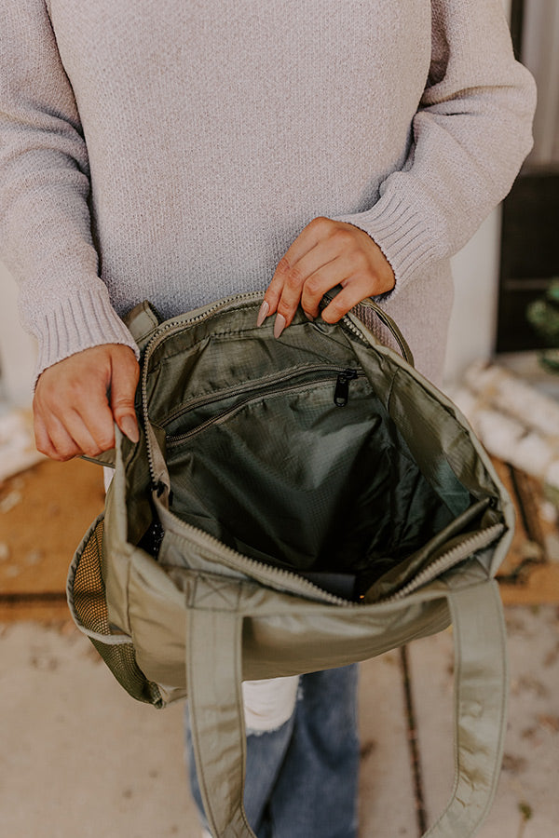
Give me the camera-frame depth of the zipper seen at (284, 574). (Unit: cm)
approx. 98.3 cm
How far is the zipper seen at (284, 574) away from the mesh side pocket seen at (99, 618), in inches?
approx. 10.5 in
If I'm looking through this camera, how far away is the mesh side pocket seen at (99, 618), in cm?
approx. 115.5 cm
